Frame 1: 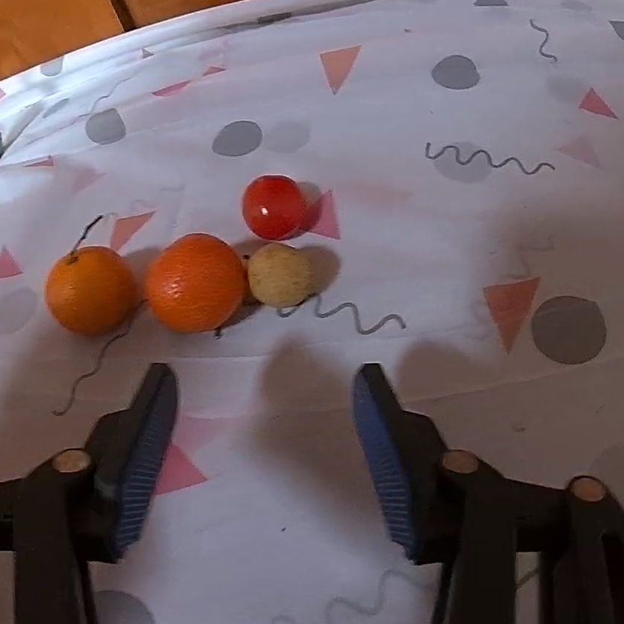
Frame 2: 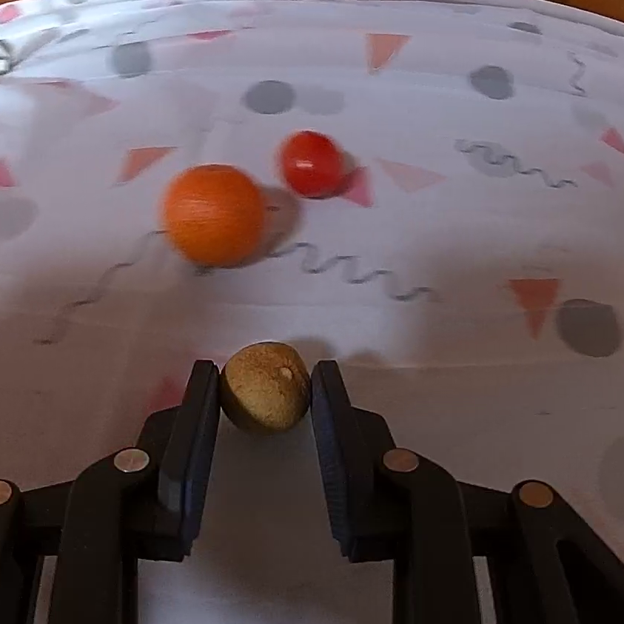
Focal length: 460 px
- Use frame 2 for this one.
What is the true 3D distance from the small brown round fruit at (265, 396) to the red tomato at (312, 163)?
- 4 inches.
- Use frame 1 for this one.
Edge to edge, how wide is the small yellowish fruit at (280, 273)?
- 1 inch.
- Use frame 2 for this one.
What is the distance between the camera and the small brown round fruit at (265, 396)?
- 4 inches.
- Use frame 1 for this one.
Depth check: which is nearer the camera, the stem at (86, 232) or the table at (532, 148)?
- The table.
